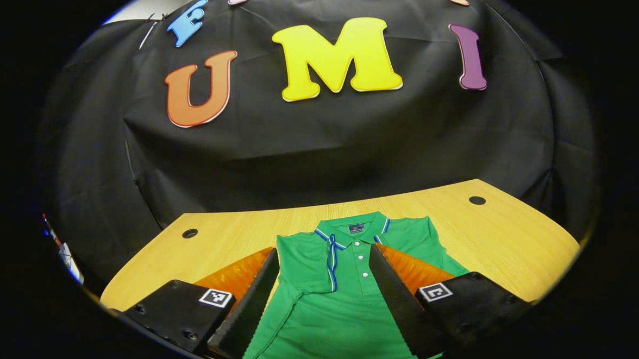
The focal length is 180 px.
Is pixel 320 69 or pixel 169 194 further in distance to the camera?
pixel 169 194

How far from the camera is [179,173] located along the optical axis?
1.519 feet

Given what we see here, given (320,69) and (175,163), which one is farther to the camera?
(175,163)

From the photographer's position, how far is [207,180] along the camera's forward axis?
1.556 feet

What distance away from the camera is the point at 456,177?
0.449 metres

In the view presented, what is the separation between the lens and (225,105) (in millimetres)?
391

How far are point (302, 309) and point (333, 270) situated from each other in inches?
3.69

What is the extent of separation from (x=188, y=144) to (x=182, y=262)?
38.2cm

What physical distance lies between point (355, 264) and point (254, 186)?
1.178 feet

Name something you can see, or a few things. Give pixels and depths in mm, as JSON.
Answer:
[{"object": "table", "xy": [233, 240], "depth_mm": 354}]

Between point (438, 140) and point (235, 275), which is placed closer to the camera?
point (235, 275)

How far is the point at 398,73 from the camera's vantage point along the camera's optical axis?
342 millimetres

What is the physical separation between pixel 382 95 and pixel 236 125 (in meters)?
0.389

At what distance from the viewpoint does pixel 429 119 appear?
0.401 m

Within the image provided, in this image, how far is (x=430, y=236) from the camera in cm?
27.4

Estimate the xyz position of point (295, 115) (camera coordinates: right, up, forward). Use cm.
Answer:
(-5.8, 17.7, 39.8)

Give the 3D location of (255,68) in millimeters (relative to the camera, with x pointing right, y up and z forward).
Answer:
(-172, 345, 358)

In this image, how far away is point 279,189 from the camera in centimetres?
47.7
